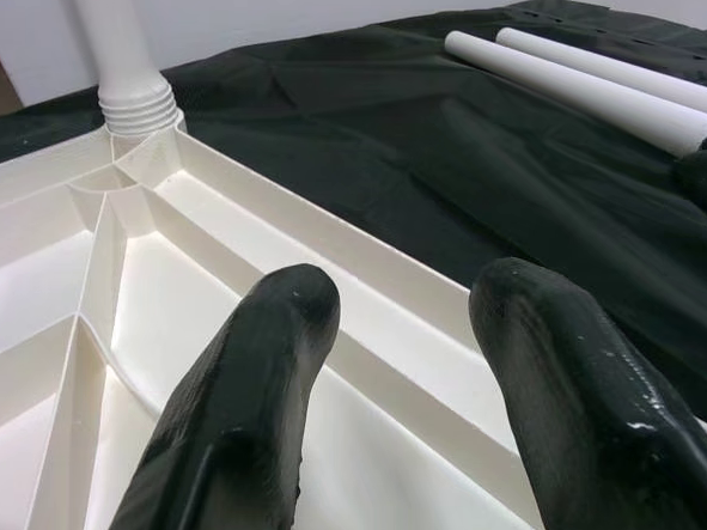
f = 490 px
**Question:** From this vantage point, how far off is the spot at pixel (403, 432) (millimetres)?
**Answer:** 193 mm

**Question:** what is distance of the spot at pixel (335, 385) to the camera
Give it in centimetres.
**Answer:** 21 cm

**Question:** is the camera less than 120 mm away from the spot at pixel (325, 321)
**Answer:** Yes

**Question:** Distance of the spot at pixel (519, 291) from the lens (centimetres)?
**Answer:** 8 cm

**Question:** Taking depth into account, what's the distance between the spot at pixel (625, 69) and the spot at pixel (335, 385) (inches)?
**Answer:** 17 in

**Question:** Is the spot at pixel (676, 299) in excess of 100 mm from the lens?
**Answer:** Yes

